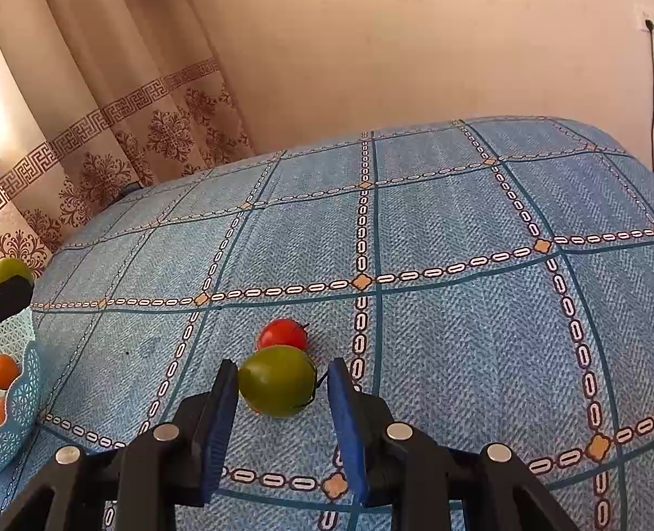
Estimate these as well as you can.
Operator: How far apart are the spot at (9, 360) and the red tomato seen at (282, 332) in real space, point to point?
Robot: 29.7 cm
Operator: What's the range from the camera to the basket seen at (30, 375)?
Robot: 16.4 cm
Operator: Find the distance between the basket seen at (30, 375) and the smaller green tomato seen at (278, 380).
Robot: 21.0 cm
